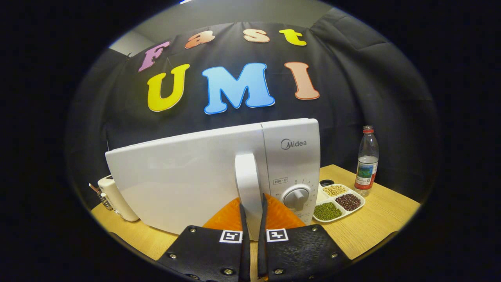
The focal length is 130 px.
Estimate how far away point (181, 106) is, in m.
0.555
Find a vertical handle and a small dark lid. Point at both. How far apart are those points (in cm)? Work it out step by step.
Vertical handle: pixel (247, 176), depth ≈ 10.8 cm
Small dark lid: pixel (326, 182), depth ≈ 34.7 cm
Difference across the image ≈ 25.5 cm
Depth difference = 34.7 - 10.8 = 23.9 cm
Straight-line distance = sqrt(difference across the image^2 + depth difference^2) = sqrt(25.5^2 + 23.9^2) = 34.9 cm
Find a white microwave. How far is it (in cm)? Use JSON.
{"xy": [188, 180], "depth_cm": 12.4}
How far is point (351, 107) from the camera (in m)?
0.572
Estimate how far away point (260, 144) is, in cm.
12.2
